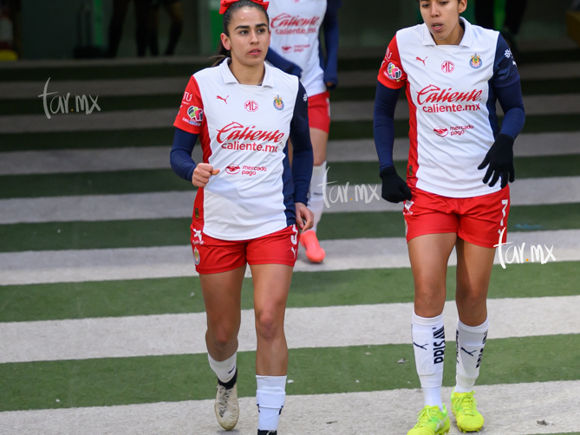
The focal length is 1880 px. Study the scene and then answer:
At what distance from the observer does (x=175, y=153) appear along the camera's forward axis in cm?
758

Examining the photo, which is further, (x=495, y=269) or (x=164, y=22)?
(x=164, y=22)

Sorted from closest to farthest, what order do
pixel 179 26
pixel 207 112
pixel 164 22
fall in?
1. pixel 207 112
2. pixel 179 26
3. pixel 164 22

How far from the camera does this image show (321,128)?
1217 cm

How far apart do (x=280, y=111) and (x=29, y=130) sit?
10.5 m

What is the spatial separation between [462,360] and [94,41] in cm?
2409

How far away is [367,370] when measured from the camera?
9733 mm

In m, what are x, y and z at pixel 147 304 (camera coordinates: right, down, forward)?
(-0.86, 0.53, 11.46)

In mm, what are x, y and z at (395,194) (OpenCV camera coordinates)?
(440, -95, 7814)

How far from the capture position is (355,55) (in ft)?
73.6

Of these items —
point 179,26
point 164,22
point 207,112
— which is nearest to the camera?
point 207,112

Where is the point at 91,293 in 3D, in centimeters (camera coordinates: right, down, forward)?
(-124, 47, 1180)

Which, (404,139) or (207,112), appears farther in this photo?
(404,139)

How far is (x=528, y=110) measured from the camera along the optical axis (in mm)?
18702

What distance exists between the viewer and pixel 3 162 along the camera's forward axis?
16486 mm

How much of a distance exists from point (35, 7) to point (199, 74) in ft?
79.4

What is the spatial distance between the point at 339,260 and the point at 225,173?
17.0 feet

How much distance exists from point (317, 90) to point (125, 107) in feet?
23.6

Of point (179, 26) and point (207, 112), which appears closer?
point (207, 112)

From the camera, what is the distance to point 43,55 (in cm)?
3151

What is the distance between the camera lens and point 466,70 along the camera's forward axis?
25.6 ft

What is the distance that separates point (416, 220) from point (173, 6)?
1710 cm

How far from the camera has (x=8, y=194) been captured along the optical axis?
50.0ft
